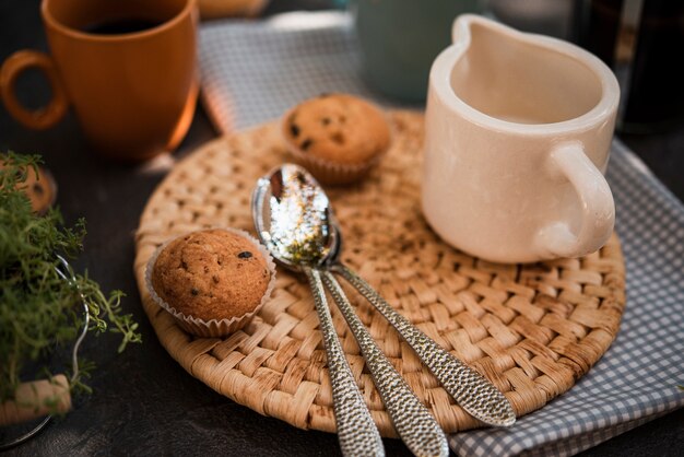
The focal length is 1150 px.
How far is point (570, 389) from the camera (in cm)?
42.0
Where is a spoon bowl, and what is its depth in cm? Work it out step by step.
Location: (294, 218)
Edges: (274, 168), (314, 267)
Apparent size = sqrt((314 - 274)^2 + (267 - 168)^2) = 107 px
True size ≈ 4.3 cm
Distance = focal length * true size / apparent size = 1150 * 4.3 / 107 = 46.2 cm
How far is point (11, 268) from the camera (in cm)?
38.0
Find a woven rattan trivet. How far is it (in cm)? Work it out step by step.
Location: (403, 270)
Edges: (138, 244), (613, 336)
Apparent size = sqrt((613 - 138)^2 + (336 - 244)^2) = 484 px
True size ≈ 18.7 cm
Distance = focal length * true size / apparent size = 1150 * 18.7 / 484 = 44.4 cm
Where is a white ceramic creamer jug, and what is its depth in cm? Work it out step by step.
Location: (518, 145)
Edges: (503, 25), (533, 259)
Apparent size = sqrt((533 - 503)^2 + (259 - 25)^2) = 236 px
True size ≈ 9.0 cm
Distance = focal length * true size / apparent size = 1150 * 9.0 / 236 = 43.9 cm
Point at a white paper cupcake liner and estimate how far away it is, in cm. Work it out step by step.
Location: (212, 324)
Edges: (161, 306), (274, 280)
Apparent size = sqrt((274 - 161)^2 + (306 - 280)^2) = 116 px
True size ≈ 4.2 cm
Distance = focal length * true size / apparent size = 1150 * 4.2 / 116 = 41.6 cm
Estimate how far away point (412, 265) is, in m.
0.466
